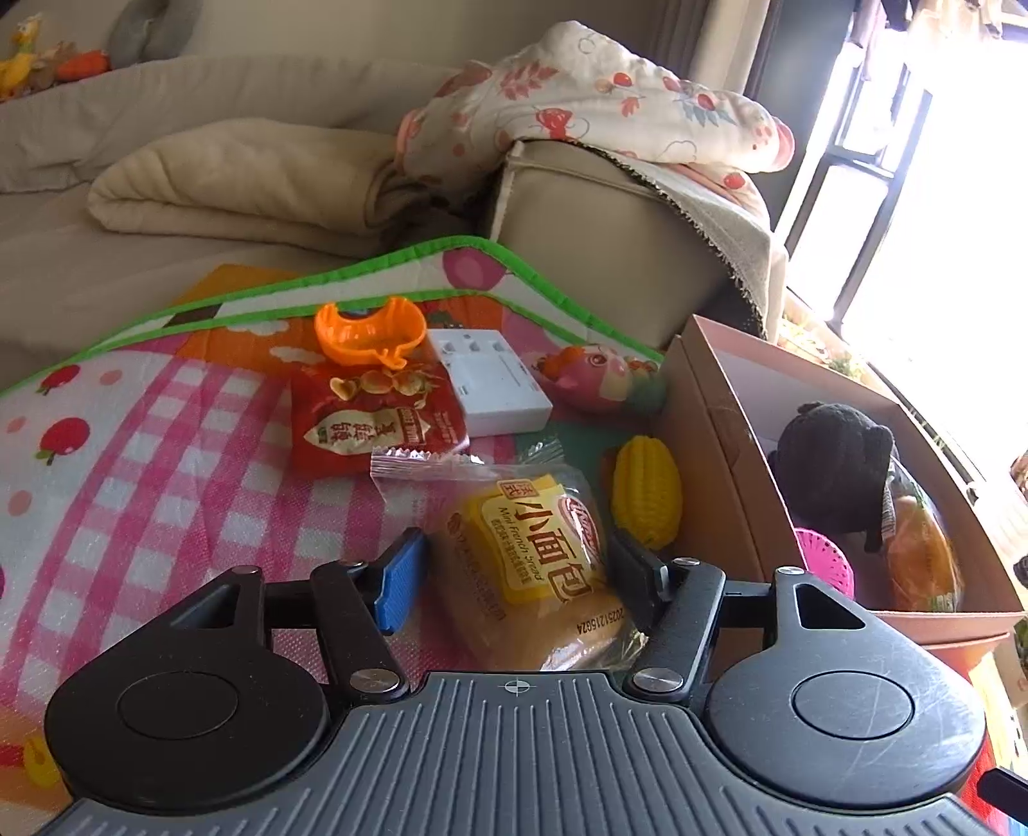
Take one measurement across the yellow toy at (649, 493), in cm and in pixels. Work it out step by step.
Physical size ≈ 3.1 cm
Edges: (611, 490), (681, 496)
Apparent size = √((681 − 611)² + (496 − 490)²) = 70 px
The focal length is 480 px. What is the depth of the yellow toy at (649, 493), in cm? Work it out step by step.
Depth = focal length × physical size ÷ apparent size = 480 × 3.1 ÷ 70 = 21.3 cm
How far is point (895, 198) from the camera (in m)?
1.75
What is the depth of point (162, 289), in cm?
39.2
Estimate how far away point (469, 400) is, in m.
0.23
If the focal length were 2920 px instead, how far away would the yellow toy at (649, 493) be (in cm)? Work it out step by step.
Depth = focal length × physical size ÷ apparent size = 2920 × 3.1 ÷ 70 = 129.3 cm
